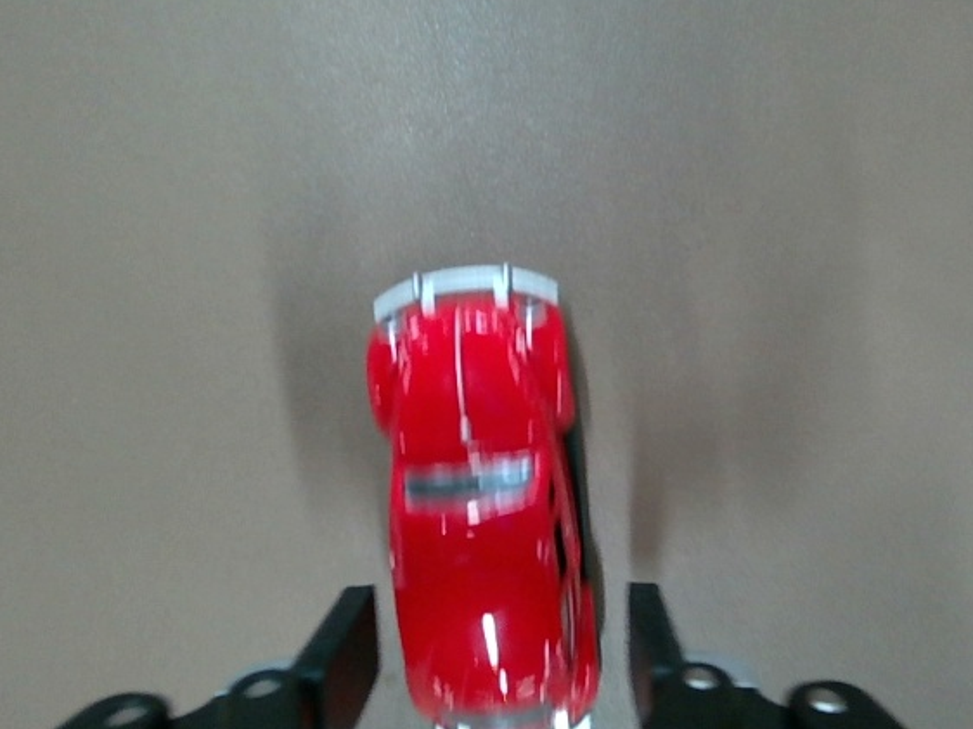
### By how much, and which way, is the toy at 468,371 off to the side of the gripper? Measure in cm.
left 0.6

### For alignment with the toy at 468,371, how much vertical motion in the tool frame does the gripper need? Measure in cm.
up 6.2

